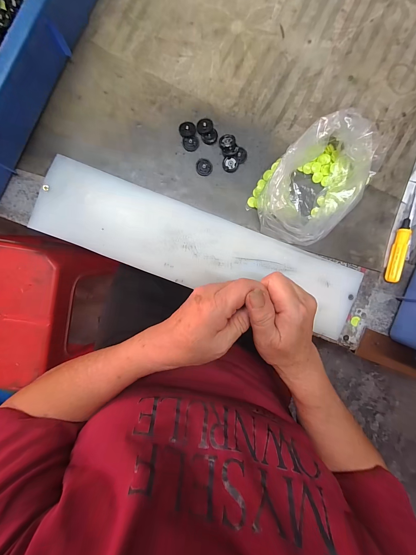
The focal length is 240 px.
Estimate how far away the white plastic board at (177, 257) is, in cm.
29.9
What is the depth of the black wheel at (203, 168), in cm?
29.9
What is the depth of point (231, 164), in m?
0.299
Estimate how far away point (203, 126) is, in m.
0.294
